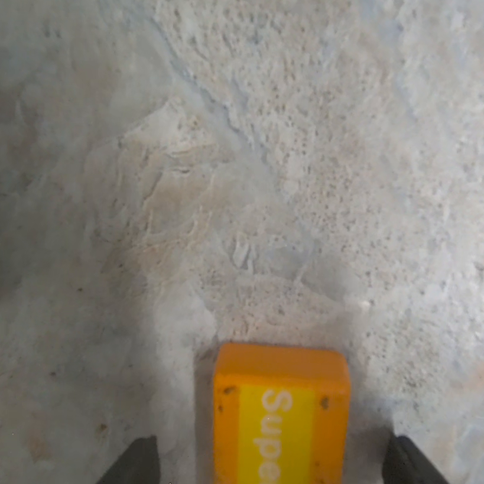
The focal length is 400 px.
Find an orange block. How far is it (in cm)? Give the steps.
Position in the image: (281, 395)
Edges: (214, 452), (343, 452)
Size in the image = 343 - 214 = 129 px
True size ≈ 2.7 cm
Distance = focal length · true size / size in the image = 400 · 2.7 / 129 = 8.4 cm
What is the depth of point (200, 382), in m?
0.10
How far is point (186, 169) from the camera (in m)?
0.09
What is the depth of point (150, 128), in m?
0.09
